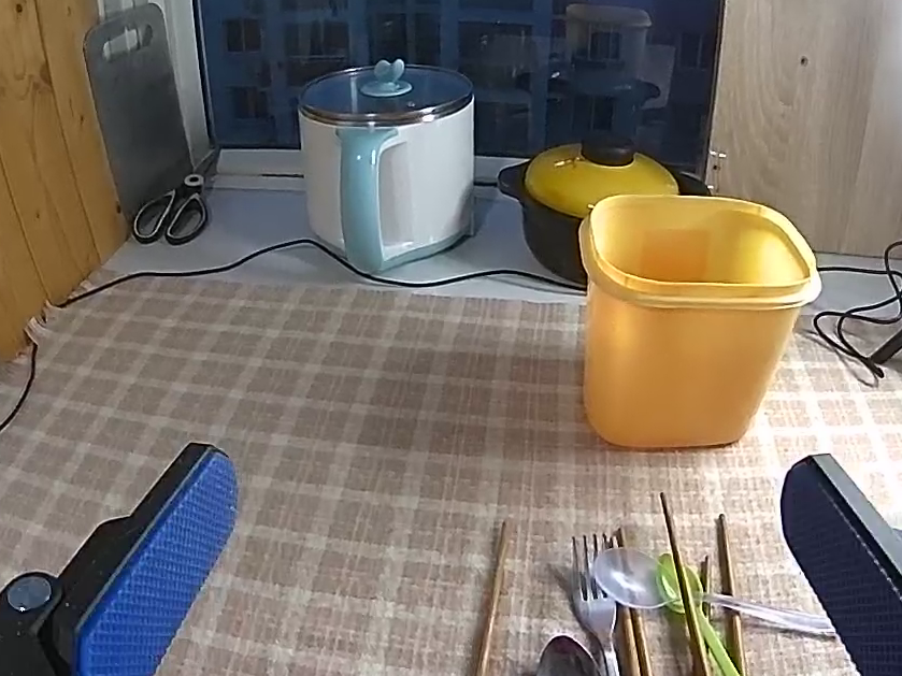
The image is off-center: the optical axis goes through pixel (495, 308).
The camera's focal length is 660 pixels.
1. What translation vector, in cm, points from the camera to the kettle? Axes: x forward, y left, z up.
(55.5, 9.9, 8.4)
